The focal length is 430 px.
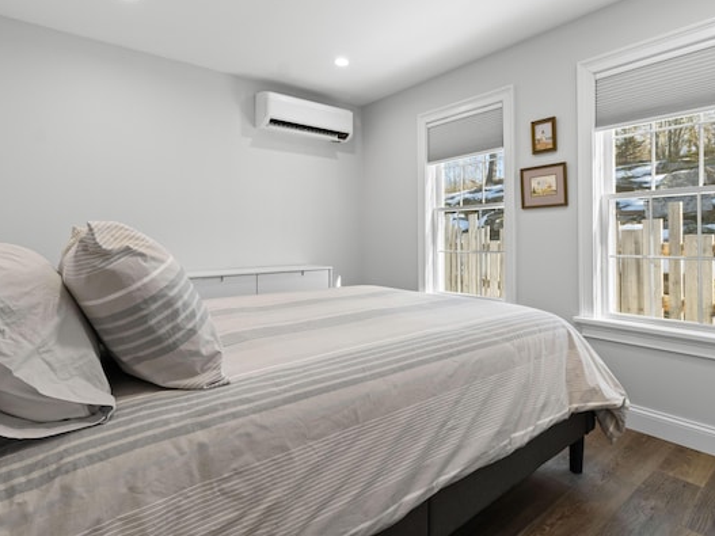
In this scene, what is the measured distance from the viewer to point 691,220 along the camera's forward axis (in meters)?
2.37

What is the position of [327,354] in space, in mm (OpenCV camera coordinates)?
(-88, 263, 1308)

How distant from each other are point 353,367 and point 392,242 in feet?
10.5

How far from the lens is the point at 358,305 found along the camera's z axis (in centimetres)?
216

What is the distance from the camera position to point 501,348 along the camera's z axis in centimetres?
155

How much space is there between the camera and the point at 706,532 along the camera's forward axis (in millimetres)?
1596

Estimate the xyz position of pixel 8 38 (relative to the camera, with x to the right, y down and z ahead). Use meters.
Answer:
(-2.30, -1.52, 2.95)

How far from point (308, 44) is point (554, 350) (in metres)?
2.78

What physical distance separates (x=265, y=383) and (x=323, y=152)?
3627 mm

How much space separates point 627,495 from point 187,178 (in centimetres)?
363

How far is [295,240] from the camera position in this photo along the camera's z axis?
4244 millimetres

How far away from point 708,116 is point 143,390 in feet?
9.86

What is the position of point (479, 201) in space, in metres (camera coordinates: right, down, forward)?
(1.06, -0.58, 3.63)

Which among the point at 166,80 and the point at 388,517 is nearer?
the point at 388,517

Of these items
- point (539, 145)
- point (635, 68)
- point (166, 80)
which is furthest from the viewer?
point (166, 80)

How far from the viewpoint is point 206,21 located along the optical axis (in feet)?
9.53

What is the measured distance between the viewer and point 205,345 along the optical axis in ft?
3.49

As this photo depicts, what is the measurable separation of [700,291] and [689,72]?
1237mm

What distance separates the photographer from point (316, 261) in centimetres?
440

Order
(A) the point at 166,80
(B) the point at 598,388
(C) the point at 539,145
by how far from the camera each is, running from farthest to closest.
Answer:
1. (A) the point at 166,80
2. (C) the point at 539,145
3. (B) the point at 598,388

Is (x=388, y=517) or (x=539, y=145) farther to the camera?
(x=539, y=145)

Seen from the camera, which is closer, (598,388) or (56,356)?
(56,356)

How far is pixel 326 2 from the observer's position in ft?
8.70
